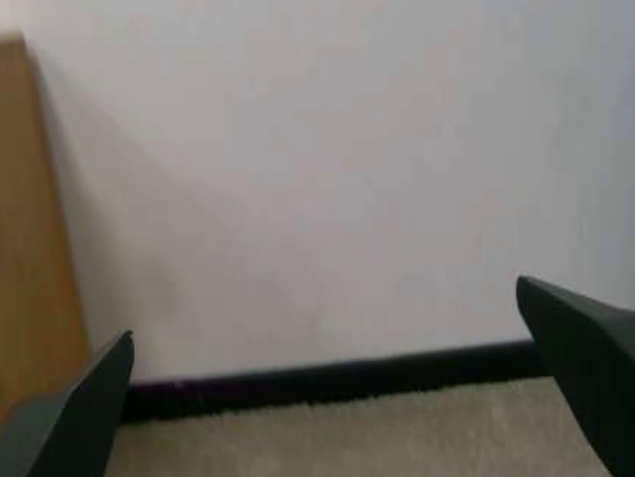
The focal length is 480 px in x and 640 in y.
Taking depth into account, what's the distance between the surface at (337, 297) and the surface at (219, 151) in cm? Format: JSON
=> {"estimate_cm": 22.4}
Give me the depth of the surface at (493, 422). Report lengths in cm. Format: JSON
=> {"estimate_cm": 68.0}
what depth is the surface at (219, 151) at
Report lengths in cm. Format: JSON
=> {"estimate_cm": 61.5}
Out of the surface at (100, 67) and the surface at (337, 297), which is closer in? Format: JSON
=> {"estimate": "surface at (100, 67)"}
How much is the distance from the surface at (199, 78) to the surface at (493, 422) in cm? Format: JSON
=> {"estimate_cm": 52.8}
Range to the surface at (610, 139) in cm? Format: JSON
=> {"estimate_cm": 64.2}
What's the range from the camera to the surface at (79, 263) in cm? Format: JSON
=> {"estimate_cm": 64.1}
